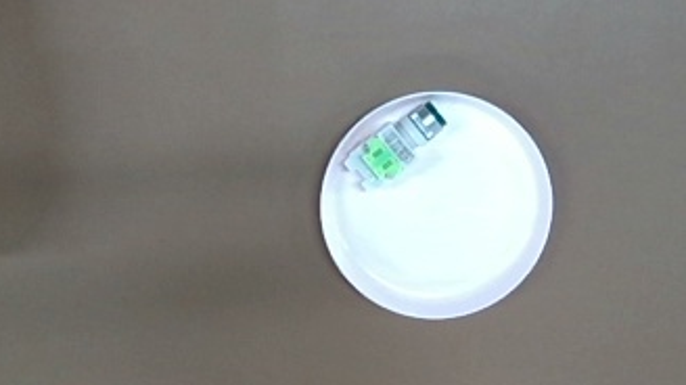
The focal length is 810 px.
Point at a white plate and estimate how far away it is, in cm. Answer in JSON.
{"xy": [436, 243], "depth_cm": 66.2}
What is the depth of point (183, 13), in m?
0.638
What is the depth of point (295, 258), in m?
0.669
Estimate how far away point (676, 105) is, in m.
0.646
